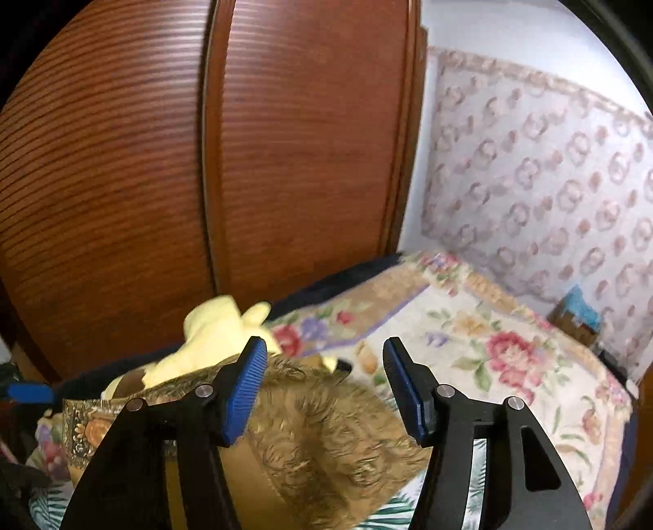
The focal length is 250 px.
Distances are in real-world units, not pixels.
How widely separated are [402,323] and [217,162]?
0.659m

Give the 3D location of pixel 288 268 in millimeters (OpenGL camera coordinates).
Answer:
(-128, 43, -875)

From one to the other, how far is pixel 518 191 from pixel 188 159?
5.165 feet

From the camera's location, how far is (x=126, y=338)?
22.33 inches

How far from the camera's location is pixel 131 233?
485mm

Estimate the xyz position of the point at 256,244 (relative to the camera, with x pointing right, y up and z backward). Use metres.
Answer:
(-0.209, 0.110, -0.742)

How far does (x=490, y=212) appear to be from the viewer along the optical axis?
1283 mm

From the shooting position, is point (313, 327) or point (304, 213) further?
point (304, 213)

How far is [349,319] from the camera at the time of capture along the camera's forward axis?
0.691 m

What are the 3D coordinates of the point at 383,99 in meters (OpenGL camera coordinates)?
(0.221, 0.699, -0.782)

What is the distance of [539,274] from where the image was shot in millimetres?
1126

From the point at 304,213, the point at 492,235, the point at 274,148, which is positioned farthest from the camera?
the point at 492,235

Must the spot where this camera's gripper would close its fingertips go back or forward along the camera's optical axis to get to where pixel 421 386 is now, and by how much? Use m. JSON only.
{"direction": "back", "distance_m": 0.050}

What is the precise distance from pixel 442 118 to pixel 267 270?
1.437 m

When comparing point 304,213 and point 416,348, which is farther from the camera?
point 304,213

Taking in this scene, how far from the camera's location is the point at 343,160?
82.4 cm

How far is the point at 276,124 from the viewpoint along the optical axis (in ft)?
1.932

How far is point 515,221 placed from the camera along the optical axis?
1175 mm

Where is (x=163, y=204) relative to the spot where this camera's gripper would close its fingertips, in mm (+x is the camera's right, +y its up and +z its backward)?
(-399, 224, -384)

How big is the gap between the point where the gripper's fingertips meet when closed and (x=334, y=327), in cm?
53.3

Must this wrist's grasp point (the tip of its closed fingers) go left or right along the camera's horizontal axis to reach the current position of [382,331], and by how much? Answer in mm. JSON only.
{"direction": "right", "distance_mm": 151}

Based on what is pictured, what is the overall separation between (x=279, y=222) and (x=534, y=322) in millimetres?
1044

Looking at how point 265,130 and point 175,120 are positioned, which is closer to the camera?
point 175,120

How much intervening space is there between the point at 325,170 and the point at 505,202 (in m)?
1.139

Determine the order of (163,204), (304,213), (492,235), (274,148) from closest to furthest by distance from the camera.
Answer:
(163,204) < (274,148) < (304,213) < (492,235)

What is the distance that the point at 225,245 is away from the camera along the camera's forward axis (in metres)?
0.671

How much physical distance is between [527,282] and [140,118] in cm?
188.6
